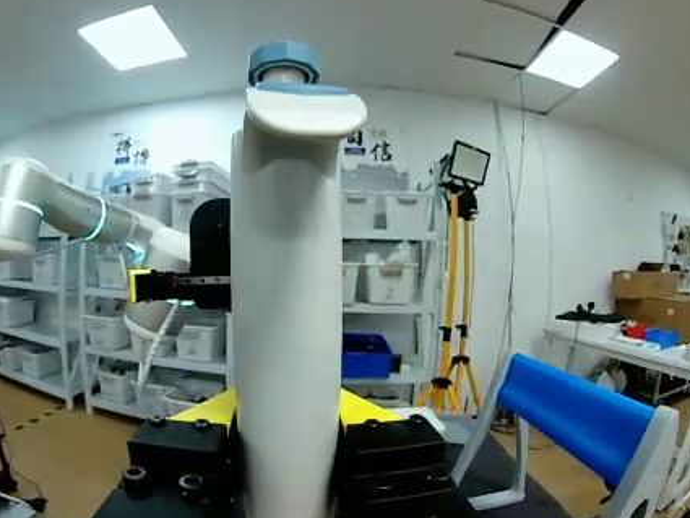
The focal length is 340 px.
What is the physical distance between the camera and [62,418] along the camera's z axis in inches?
63.03

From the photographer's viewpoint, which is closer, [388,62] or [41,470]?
[41,470]

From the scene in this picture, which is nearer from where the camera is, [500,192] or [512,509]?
[512,509]

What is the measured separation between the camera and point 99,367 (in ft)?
6.618

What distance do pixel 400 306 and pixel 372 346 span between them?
449 millimetres

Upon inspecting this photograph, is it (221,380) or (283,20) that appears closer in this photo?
(283,20)

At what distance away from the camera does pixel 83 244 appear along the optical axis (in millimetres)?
1889

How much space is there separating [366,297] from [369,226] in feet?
1.372

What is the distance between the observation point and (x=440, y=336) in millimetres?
1912

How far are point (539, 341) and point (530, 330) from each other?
0.519 ft

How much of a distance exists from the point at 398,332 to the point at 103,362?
2.318m

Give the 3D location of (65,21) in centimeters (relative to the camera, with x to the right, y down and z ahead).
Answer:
(-164.6, -153.9, 119.7)

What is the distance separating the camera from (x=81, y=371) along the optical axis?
200.1 cm

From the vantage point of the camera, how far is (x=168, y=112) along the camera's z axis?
2.488 meters

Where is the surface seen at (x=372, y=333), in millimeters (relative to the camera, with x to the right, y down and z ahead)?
(209, 541, 2467)

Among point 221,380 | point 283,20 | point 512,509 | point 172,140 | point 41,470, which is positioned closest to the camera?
point 512,509

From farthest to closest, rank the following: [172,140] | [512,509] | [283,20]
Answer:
[172,140] > [283,20] > [512,509]

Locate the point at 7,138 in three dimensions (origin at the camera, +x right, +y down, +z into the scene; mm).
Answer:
(-3918, -1519, 2370)

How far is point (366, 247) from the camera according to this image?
2305 millimetres

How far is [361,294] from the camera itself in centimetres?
200.4

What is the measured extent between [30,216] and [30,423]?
219.6cm

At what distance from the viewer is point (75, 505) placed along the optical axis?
87.2 centimetres

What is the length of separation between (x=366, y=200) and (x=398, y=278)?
1.596 feet
